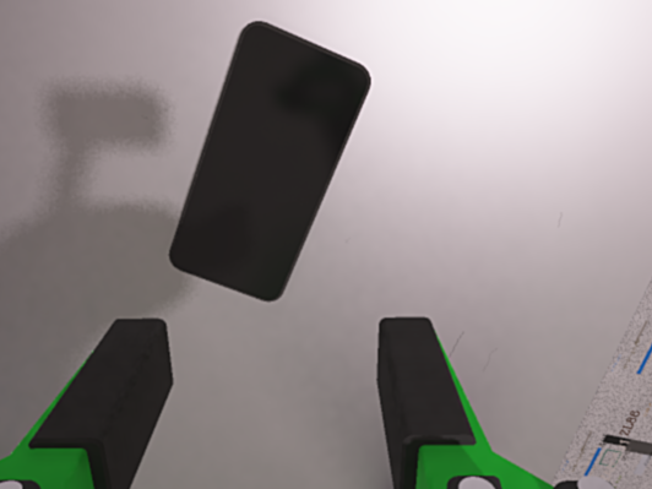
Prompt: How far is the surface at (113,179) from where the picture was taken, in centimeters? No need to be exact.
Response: About 33 cm

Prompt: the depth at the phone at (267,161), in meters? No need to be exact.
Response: About 0.31 m

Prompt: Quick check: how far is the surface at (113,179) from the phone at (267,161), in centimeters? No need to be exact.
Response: About 9 cm

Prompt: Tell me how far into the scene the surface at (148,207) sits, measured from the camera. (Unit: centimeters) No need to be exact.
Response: About 33 cm

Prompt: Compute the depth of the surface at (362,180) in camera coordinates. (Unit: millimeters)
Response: About 324 mm

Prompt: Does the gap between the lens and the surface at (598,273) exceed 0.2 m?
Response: Yes

